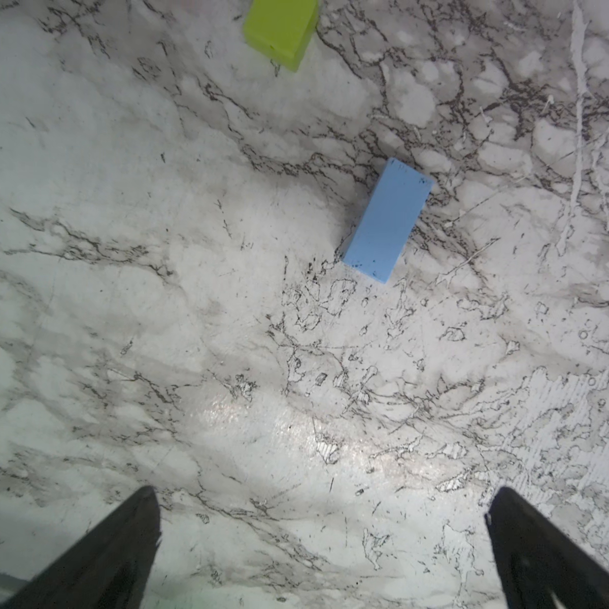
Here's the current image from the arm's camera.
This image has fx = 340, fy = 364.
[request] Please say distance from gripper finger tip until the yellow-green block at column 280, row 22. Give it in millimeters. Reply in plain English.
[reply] 211 mm.
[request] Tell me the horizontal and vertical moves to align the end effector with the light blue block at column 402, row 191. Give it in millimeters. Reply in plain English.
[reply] Move 47 mm to the right and 59 mm up.
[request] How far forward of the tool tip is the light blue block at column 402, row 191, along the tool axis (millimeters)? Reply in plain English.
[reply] 138 mm.
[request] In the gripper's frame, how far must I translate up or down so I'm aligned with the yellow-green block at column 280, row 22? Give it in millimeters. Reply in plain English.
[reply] For the arm to point straight at the yellow-green block at column 280, row 22, its up/down shift in the gripper's frame is 135 mm up.
